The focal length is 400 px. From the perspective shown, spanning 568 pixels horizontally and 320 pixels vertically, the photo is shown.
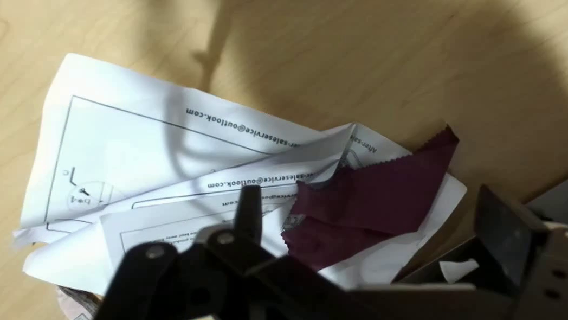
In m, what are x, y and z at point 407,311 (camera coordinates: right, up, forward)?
(0.028, -0.034, 0.088)

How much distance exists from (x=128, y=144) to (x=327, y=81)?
0.451ft

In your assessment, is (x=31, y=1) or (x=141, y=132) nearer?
(x=141, y=132)

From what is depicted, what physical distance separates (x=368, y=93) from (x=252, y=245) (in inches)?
7.73

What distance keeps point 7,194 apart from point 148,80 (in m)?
0.18

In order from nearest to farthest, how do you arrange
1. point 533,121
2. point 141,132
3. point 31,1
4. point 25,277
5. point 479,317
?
point 479,317 → point 141,132 → point 31,1 → point 533,121 → point 25,277

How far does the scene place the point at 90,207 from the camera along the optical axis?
0.847 feet

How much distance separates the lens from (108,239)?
25.7cm

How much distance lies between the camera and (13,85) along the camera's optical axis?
0.940 feet

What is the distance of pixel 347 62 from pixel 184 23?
0.11 m

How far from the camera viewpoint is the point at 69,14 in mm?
267

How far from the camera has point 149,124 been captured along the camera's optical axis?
9.61 inches

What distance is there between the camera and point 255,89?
0.28 metres

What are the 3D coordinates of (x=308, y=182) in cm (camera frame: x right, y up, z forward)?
(1.8, -1.7, 29.4)

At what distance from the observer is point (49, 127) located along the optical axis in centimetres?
23.4

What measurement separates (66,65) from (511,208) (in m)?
0.24

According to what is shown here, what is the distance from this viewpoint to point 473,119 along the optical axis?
0.29 meters

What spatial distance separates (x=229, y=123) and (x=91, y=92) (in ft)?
0.26

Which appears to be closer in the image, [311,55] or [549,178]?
[311,55]

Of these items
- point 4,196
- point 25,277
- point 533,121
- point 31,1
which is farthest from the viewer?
point 25,277

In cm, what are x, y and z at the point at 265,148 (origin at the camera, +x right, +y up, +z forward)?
(-1.2, 0.8, 26.7)

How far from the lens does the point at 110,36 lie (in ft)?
0.89

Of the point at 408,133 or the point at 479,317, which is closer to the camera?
the point at 479,317
